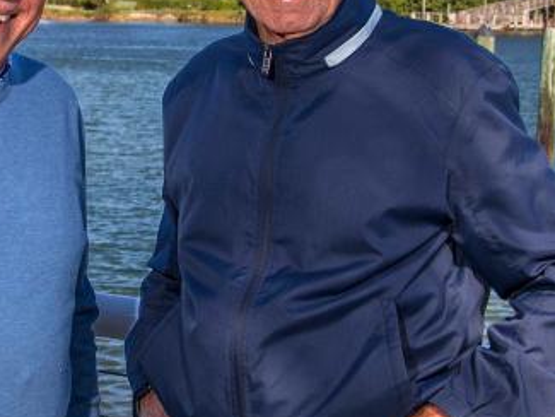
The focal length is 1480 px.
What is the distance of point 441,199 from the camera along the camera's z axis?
2.14 meters

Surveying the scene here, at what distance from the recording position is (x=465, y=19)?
73.2m

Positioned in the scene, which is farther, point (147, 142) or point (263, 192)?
point (147, 142)

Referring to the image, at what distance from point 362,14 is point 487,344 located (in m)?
0.52

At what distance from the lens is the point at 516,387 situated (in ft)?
6.73

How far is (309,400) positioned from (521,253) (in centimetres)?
36

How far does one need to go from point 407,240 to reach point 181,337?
40cm

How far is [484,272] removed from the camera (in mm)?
2190

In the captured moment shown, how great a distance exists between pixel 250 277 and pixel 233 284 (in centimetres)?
3

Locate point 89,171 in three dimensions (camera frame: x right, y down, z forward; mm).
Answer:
(-3384, -665, 26562)

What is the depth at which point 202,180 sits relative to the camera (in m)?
2.31

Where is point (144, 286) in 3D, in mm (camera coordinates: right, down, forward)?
(-233, 137, 2593)

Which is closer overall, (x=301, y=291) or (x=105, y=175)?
(x=301, y=291)

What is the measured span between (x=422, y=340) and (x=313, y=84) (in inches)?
16.2

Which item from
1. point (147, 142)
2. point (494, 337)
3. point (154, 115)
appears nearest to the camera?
point (494, 337)

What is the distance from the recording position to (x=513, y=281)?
2137mm

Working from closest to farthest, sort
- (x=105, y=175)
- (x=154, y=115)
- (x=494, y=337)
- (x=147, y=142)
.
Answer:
1. (x=494, y=337)
2. (x=105, y=175)
3. (x=147, y=142)
4. (x=154, y=115)

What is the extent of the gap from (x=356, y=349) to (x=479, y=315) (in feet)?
0.74

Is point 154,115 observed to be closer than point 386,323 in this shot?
No

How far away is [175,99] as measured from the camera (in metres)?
2.52

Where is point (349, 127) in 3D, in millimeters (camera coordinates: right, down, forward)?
(102, -118, 2176)

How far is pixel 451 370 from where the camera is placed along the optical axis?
2.16m

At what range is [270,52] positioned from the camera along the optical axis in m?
2.28
